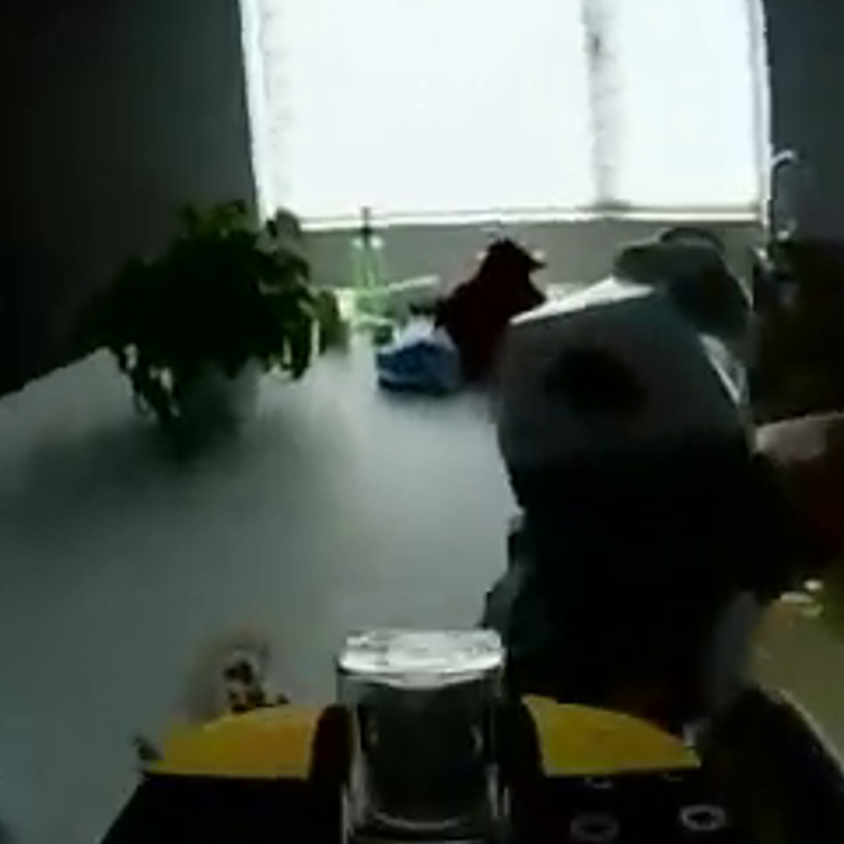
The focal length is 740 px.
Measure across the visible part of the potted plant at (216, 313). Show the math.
Actual size ≈ 33.4 cm
Edges: (134, 383), (298, 246)
Size in pixels = √((298 − 134)² + (383 − 246)²) = 214 px
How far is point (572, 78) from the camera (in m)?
2.309
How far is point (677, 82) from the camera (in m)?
2.217
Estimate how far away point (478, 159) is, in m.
2.481
